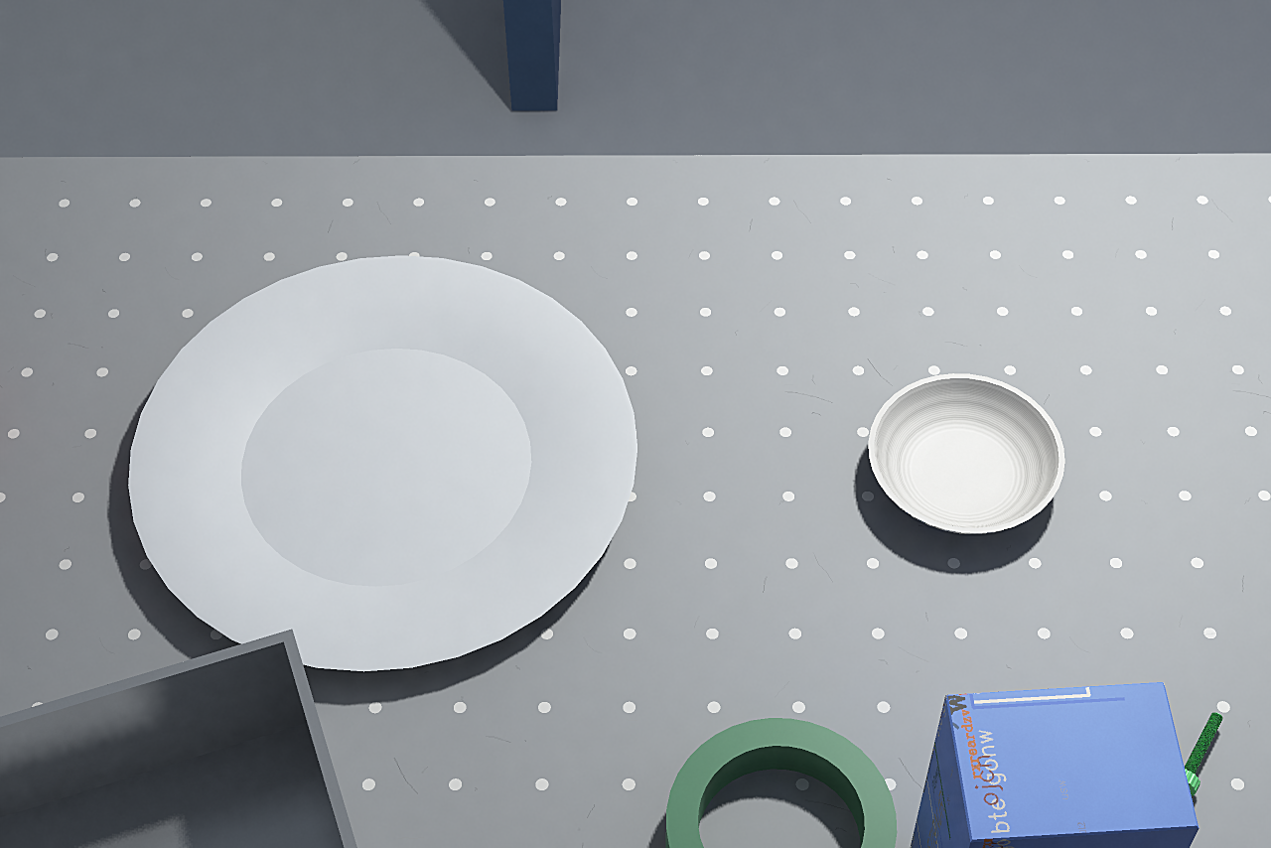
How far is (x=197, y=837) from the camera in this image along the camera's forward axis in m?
0.973

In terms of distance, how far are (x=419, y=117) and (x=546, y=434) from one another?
134.2cm

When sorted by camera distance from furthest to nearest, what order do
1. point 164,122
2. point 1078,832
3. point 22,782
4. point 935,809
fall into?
point 164,122 → point 22,782 → point 935,809 → point 1078,832

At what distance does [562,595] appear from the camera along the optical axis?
103.3 centimetres

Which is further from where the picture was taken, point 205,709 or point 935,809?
point 205,709

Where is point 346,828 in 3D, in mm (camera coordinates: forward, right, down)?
(891, -123, 173)

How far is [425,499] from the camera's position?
108.2cm

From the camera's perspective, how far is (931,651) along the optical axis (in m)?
1.032

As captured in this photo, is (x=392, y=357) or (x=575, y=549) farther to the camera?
(x=392, y=357)

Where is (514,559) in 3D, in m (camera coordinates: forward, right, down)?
(1.054, -0.061, 0.068)

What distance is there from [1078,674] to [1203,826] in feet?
0.309

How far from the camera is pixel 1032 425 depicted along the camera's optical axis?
1.094 m

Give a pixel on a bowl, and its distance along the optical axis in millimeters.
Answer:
[966,453], 1097 millimeters

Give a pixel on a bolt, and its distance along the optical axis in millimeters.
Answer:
[1200, 751], 988 millimeters

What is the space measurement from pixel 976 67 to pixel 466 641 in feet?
5.157

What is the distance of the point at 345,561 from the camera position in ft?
3.479

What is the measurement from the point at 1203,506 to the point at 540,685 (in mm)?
356

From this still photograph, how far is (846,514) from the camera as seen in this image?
1080mm

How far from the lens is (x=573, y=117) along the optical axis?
2.380 metres
